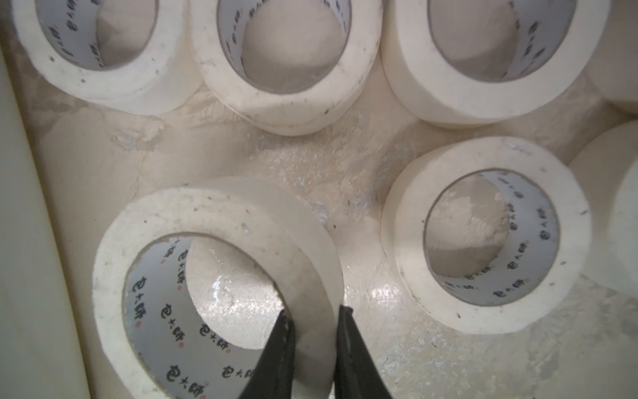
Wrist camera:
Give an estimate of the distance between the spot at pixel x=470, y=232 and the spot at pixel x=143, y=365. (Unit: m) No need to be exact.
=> My estimate is 0.21 m.
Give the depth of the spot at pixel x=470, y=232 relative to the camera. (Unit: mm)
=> Maybe 175 mm.
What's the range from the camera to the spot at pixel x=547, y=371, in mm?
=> Approximately 181 mm.
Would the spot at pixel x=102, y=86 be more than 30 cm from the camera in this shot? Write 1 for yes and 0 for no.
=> 0
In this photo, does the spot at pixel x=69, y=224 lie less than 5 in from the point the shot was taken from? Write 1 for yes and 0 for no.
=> 0
